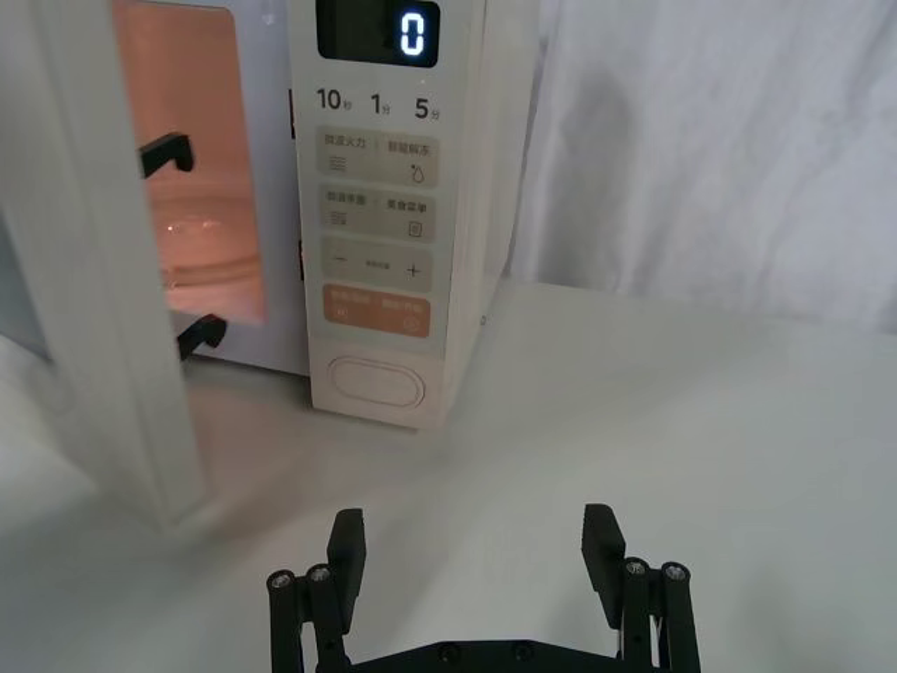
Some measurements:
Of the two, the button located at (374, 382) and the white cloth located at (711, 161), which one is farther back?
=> white cloth
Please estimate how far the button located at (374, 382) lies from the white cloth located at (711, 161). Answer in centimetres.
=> 41.9
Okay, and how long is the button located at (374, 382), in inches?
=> 2.2
